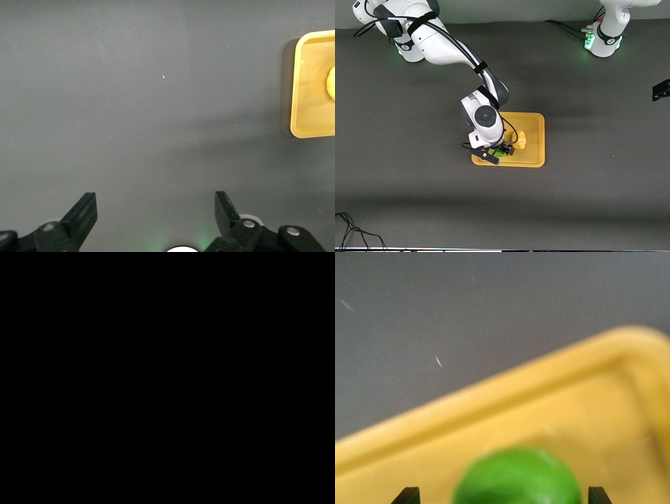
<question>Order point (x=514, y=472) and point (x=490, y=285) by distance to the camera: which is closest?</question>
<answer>point (x=514, y=472)</answer>
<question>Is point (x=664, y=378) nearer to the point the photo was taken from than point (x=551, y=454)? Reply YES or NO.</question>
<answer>YES</answer>
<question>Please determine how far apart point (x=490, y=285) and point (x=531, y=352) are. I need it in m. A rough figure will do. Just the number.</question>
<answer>0.05</answer>
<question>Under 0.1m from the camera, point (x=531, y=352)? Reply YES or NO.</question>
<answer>NO</answer>
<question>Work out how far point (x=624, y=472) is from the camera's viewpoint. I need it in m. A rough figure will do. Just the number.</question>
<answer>0.19</answer>
